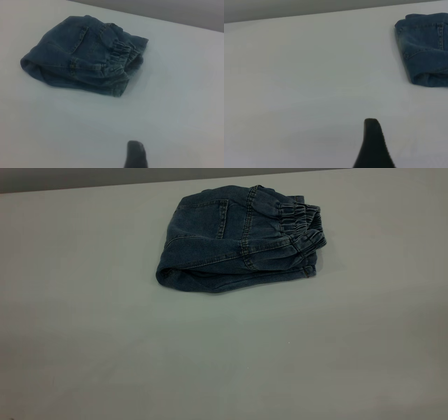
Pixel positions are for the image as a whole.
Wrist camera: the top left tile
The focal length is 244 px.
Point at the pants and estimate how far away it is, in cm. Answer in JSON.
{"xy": [77, 58], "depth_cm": 56.1}
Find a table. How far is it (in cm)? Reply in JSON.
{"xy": [57, 134], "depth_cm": 50.3}
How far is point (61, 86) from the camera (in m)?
0.57
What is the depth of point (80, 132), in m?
0.51
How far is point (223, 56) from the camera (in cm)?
65.0
